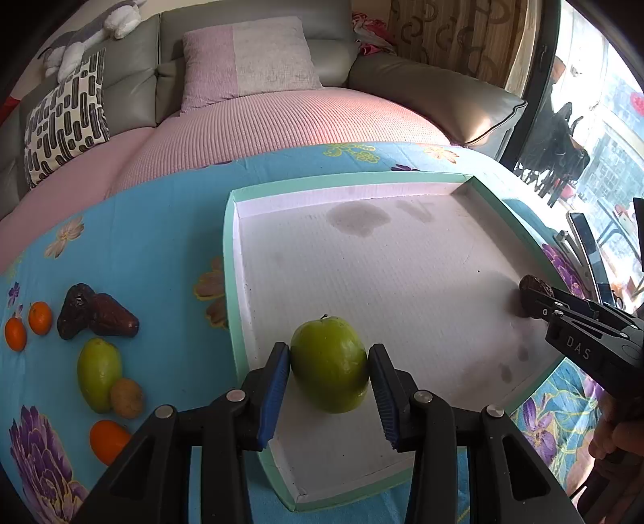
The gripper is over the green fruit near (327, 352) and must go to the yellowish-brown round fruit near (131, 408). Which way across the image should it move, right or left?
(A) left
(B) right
A
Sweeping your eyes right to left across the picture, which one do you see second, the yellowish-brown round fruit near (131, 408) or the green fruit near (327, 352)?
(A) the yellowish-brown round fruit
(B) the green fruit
A
